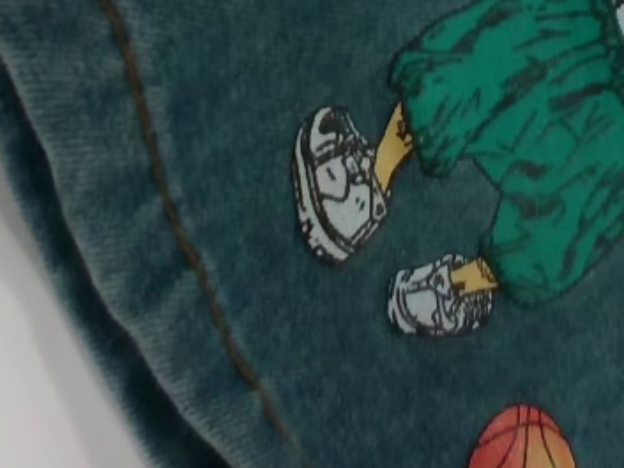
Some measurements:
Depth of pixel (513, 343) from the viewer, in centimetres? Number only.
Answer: 20.6
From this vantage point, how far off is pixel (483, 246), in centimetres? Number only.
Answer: 20.2
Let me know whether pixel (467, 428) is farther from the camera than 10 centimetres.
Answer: Yes
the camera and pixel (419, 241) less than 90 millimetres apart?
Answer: No
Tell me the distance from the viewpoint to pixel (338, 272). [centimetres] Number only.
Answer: 18.3
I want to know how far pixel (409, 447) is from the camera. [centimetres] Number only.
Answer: 19.1
